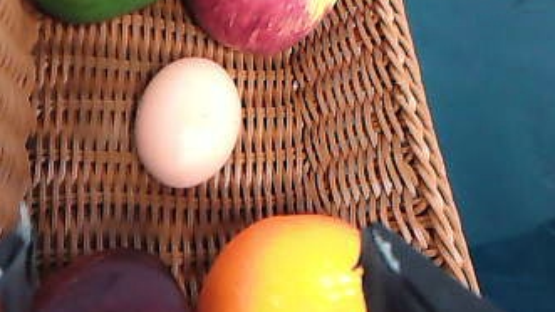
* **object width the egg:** 0.044 m
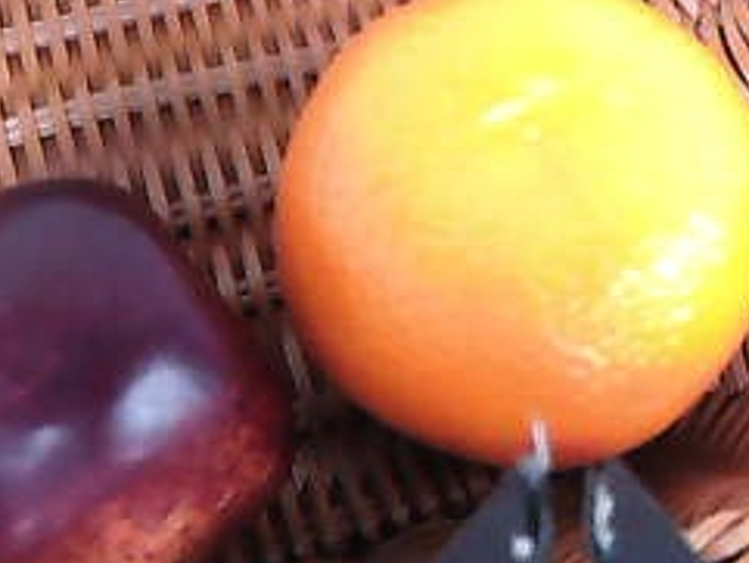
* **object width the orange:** 0.072 m
